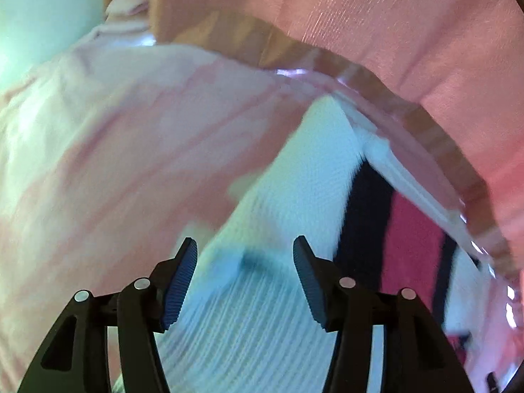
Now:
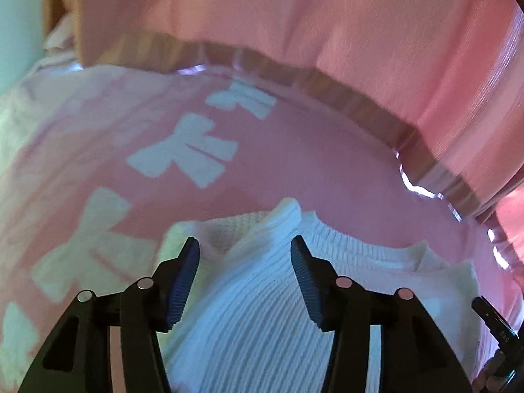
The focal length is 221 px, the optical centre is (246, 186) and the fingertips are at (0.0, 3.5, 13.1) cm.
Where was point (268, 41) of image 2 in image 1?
[388, 66]
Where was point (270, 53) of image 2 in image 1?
[386, 80]
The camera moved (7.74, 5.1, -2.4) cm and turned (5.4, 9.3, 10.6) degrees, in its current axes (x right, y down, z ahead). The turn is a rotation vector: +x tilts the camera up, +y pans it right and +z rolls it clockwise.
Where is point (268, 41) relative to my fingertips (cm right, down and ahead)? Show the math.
Same point in image 1: (388, 66)
Lens distortion: too large to triangulate
Depth ≈ 25.6 cm
Right of the camera ≈ 3.0 cm
Down from the camera ≈ -20.1 cm
From the fingertips = (right, down, depth) − fingertips = (3.0, -20.1, 25.6) − (0.0, 3.5, 13.1) = (3.0, -23.6, 12.5) cm
Between the fingers? no
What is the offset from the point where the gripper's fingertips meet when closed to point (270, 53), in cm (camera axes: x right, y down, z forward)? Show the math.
Same point in image 1: (386, 80)
Lens distortion: too large to triangulate
Depth ≈ 27.4 cm
Right of the camera ≈ 3.4 cm
Down from the camera ≈ -19.1 cm
From the fingertips = (right, down, depth) − fingertips = (3.4, -19.1, 27.4) − (0.0, 3.5, 13.1) = (3.4, -22.6, 14.3) cm
Between the fingers? no
